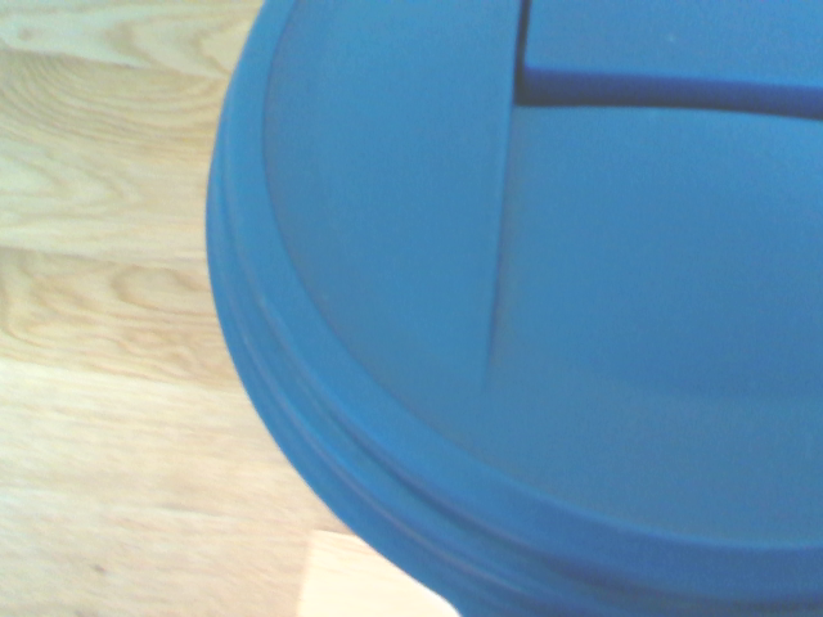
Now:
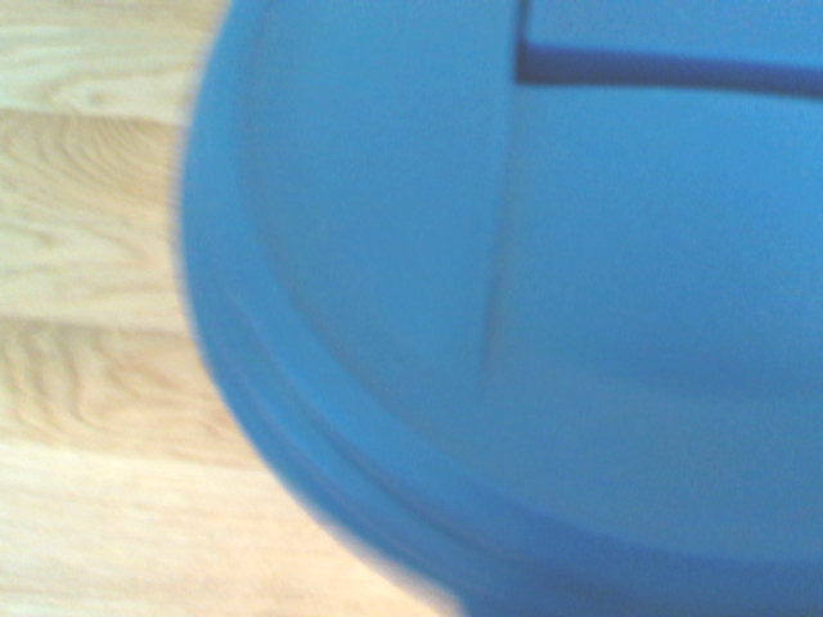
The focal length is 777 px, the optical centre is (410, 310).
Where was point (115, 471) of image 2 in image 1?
[39, 380]
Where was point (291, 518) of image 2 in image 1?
[190, 424]
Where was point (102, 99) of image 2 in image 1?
[36, 44]
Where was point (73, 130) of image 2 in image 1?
[10, 73]
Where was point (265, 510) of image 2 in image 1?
[168, 417]
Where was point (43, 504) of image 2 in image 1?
out of view
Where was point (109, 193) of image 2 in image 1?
[40, 133]
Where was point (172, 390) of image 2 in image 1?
[91, 312]
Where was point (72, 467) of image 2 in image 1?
[2, 376]
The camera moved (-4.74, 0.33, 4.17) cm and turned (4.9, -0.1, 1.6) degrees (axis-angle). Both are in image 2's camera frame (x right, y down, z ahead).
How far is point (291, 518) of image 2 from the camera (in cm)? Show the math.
In image 1: (190, 424)
Lens distortion: small
Corrected for the turn = (190, 424) rotated by (-4.9, 0.1, -1.6) degrees = (192, 499)
Disparity in x = 192 - 291 = -99 px
Pixels from centre = 192 - 410 = -218 px
Depth = (focal length · move right - pixels from centre · move ahead) / disparity = (777 · (-4.74) - (-218) · 4.17) / (-99) = (-3682.98 - (-909.06)) / (-99) = -2773.92 / (-99) = 28.0 cm
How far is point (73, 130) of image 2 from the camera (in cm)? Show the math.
In image 1: (10, 73)
Lens distortion: small
Corrected for the turn = (10, 73) rotated by (-4.9, 0.1, -1.6) degrees = (15, 155)
Disparity in x = 15 - 73 = -58 px
Pixels from centre = 15 - 410 = -395 px
Depth = (focal length · move right - pixels from centre · move ahead) / disparity = (777 · (-4.74) - (-395) · 4.17) / (-58) = (-3682.98 - (-1647.15)) / (-58) = -2035.83 / (-58) = 35.1 cm
